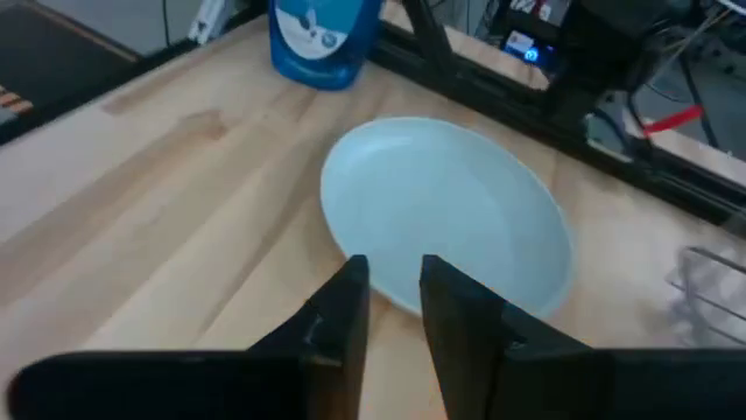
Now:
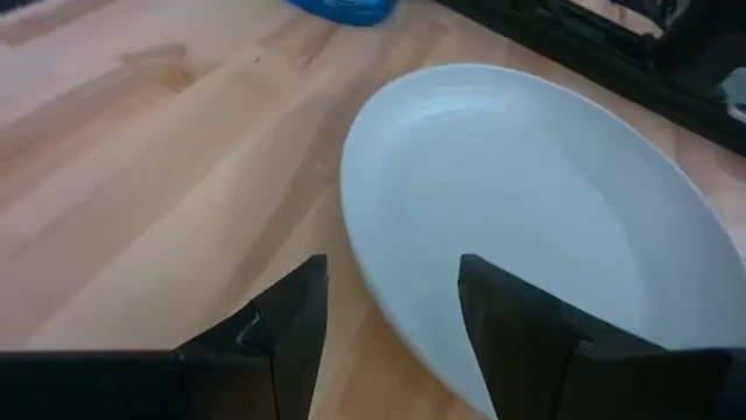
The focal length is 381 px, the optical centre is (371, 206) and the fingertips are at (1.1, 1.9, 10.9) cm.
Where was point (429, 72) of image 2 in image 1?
[377, 122]
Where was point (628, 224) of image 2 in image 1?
[507, 213]
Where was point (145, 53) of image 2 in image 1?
[194, 115]
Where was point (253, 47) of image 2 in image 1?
[263, 108]
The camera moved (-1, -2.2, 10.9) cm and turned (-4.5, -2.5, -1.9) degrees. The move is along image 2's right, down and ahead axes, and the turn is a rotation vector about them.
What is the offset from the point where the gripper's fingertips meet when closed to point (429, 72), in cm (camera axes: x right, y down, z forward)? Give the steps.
Match in image 1: (377, 122)
Lens distortion: small
With the camera's turn undone = (377, 122) rotated by (4.5, 2.5, 1.9) degrees = (397, 90)
Disparity in x = 397 - 429 = -32 px
Pixels from centre = 397 - 371 = 26 px
Depth = (focal length · move right - pixels from centre · move ahead) / disparity = (381 · (-1) - 26 · 10.9) / (-32) = (-381 - 283.4) / (-32) = -664.4 / (-32) = 20.8 cm
Right of the camera = (x - centre x) · depth / focal length = (429 - 371) · 20.8 / 381 = 3.2 cm
Down from the camera = (y - centre y) · depth / focal length = (72 - 206) · 20.8 / 381 = -7.3 cm
Offset = (right, down, depth) - fingertips = (3.2, -7.3, 20.8) - (1.1, 1.9, 10.9) = (2.1, -9.2, 9.9) cm
Is that point where the fingertips would close? no
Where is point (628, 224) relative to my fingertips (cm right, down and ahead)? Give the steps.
Match in image 1: (507, 213)
Lens distortion: small
With the camera's turn undone = (507, 213) rotated by (4.5, 2.5, 1.9) degrees = (526, 188)
Disparity in x = 526 - 628 = -102 px
Pixels from centre = 526 - 371 = 155 px
Depth = (focal length · move right - pixels from centre · move ahead) / disparity = (381 · (-1) - 155 · 10.9) / (-102) = (-381 - 1689.5) / (-102) = -2070.5 / (-102) = 20.3 cm
Right of the camera ≈ 13.9 cm
Down from the camera ≈ 1.0 cm
Offset = (right, down, depth) - fingertips = (13.9, 1.0, 20.3) - (1.1, 1.9, 10.9) = (12.8, -0.9, 9.4) cm
Is that point where the fingertips would close? no
